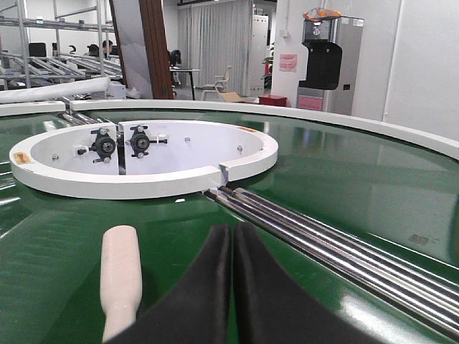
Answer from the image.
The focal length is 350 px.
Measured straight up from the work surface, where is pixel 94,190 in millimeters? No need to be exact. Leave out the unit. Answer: 21
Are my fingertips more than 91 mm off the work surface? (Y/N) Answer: Y.
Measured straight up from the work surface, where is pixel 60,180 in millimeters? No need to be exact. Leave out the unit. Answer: 34
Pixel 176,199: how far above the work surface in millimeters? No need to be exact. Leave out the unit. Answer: 0
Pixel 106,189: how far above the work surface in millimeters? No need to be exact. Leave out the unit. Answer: 25
